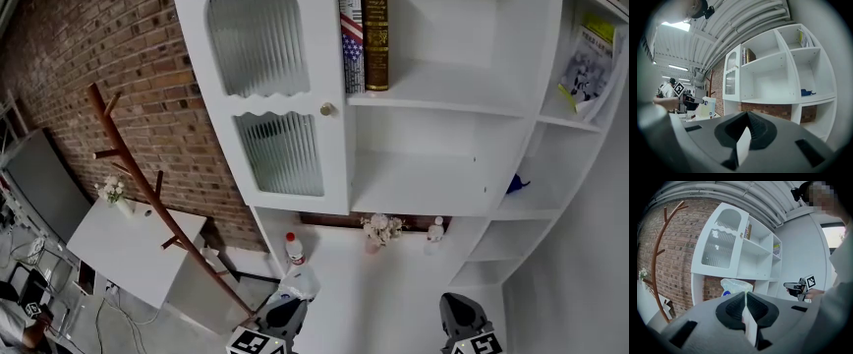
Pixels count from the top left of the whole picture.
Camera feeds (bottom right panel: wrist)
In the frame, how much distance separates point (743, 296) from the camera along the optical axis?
0.298 ft

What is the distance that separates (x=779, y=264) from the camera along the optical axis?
70.8cm

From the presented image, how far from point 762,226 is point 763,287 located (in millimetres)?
767

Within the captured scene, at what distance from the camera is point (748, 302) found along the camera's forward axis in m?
0.10

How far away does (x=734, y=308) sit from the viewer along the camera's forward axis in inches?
2.66

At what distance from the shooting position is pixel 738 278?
0.38 meters

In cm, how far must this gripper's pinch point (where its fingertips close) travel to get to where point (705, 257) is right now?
31.2

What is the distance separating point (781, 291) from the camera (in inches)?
34.01

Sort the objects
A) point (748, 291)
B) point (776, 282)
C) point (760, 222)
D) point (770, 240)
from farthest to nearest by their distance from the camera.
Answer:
1. point (760, 222)
2. point (776, 282)
3. point (770, 240)
4. point (748, 291)

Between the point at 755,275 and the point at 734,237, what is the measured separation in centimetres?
58.5

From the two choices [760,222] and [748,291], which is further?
[760,222]

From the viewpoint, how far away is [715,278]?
56.5 centimetres

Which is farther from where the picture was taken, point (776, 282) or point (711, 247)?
point (776, 282)

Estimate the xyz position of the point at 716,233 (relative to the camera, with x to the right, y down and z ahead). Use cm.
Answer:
(-18.8, -22.3, 27.8)

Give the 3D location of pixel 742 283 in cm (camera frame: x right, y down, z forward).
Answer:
(-0.6, 3.8, 11.4)

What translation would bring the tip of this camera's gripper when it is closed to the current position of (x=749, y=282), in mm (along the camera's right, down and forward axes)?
(68, 199, 690)

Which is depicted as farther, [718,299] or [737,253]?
[737,253]

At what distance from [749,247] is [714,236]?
0.36 meters

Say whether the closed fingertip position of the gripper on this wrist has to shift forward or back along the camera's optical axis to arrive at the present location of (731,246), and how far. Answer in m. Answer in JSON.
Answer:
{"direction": "forward", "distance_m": 0.218}

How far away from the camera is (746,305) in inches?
3.94

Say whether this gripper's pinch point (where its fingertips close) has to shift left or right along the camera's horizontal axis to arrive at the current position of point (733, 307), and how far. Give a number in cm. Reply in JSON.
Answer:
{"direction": "left", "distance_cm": 2.6}

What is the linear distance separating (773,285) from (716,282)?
0.83m

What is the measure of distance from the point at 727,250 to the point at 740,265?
344mm

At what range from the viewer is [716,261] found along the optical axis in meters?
0.29

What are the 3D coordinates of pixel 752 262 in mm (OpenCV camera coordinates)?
(107, -63, 726)

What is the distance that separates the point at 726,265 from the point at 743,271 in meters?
0.37

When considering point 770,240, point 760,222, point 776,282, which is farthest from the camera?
point 760,222
